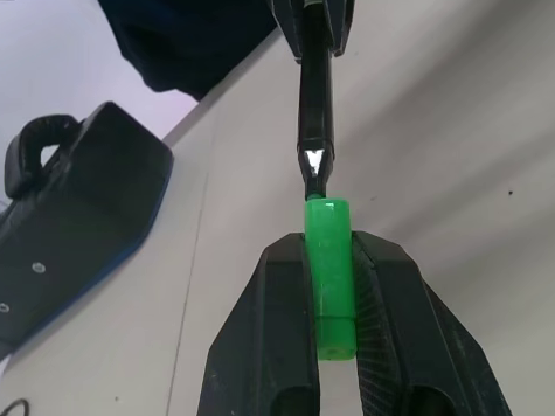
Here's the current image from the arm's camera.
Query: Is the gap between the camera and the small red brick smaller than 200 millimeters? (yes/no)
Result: There isn't a small red brick in this view.
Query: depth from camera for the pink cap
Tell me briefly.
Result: This photo doesn't show any pink cap.
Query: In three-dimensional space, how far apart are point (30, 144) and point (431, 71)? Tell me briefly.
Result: I'd say 460 millimeters.
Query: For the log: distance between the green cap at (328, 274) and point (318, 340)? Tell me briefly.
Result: That's roughly 13 millimeters.
